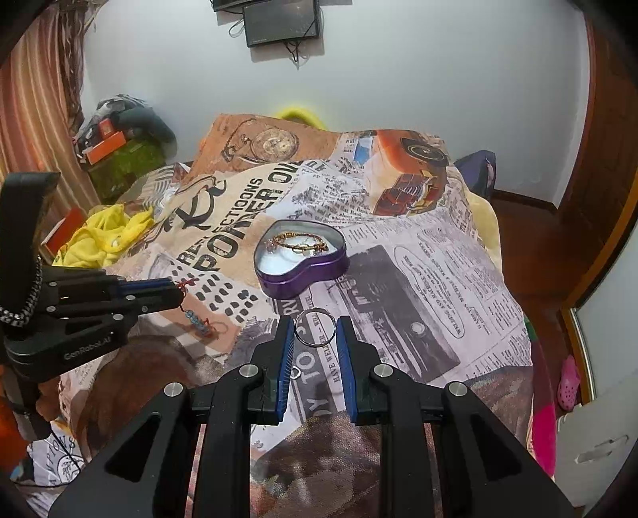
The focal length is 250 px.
Kindly provide the distance between point (364, 467) and point (190, 330). Answer in m. 0.191 metres
Please tell me the depth of point (190, 330) as seen from the camera. Answer in m. 0.211 metres
Check whether the distance from the camera to point (372, 87) is below 2 metres. yes
From where this photo was taken, how far away is point (248, 347)? Answer in m. 0.209 metres
Calculate the distance from point (337, 286) to point (290, 444). Answer in m. 0.161 metres
From point (248, 347), how far is point (235, 337)? Answer in m. 0.018 metres
